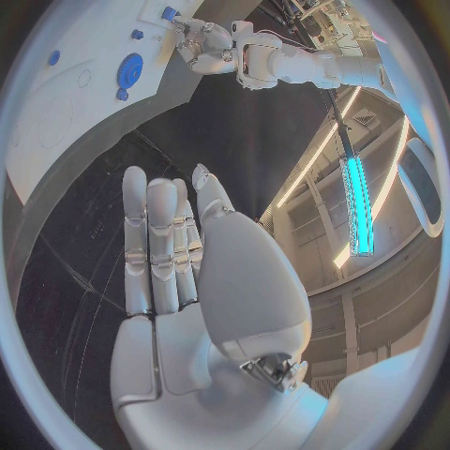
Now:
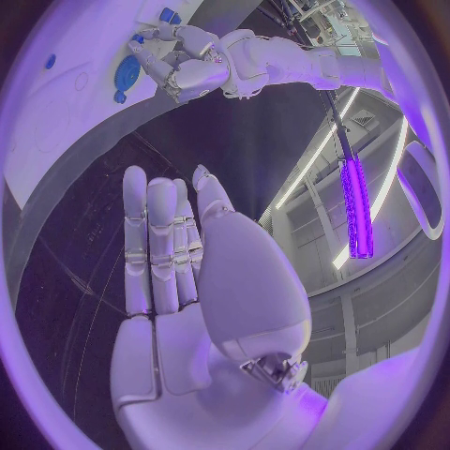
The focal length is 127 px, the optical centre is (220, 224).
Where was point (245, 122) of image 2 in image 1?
[246, 121]
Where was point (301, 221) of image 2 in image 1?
[302, 220]
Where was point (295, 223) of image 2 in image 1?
[296, 222]
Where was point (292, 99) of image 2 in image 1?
[292, 98]
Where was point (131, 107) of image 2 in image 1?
[134, 104]
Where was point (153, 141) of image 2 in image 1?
[154, 139]
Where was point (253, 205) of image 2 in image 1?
[254, 205]
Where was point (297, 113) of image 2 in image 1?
[298, 112]
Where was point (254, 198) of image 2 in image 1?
[255, 196]
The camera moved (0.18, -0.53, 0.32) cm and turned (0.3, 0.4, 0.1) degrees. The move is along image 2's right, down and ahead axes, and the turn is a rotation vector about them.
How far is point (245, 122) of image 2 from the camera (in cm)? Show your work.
In image 1: (246, 121)
Lens distortion: too large to triangulate
Depth by eye ≈ 78.5 cm
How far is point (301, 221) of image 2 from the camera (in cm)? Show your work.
In image 1: (302, 220)
Lens distortion: too large to triangulate
Depth by eye ≈ 243.3 cm
